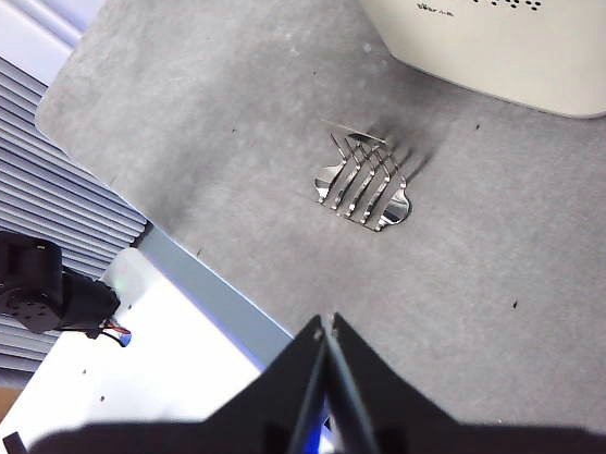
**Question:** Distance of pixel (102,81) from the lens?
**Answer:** Around 0.819 metres

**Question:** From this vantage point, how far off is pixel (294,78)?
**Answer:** Around 0.587 metres

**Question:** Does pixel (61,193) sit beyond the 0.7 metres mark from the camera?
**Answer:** Yes

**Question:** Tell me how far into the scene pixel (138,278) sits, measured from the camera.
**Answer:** Around 0.608 metres

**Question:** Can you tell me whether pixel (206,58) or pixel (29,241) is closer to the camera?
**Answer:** Pixel (29,241)

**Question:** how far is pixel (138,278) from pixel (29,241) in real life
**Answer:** Around 0.138 metres

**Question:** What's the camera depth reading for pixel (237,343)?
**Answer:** Around 0.505 metres

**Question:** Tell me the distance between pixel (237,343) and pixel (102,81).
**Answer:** Around 0.539 metres

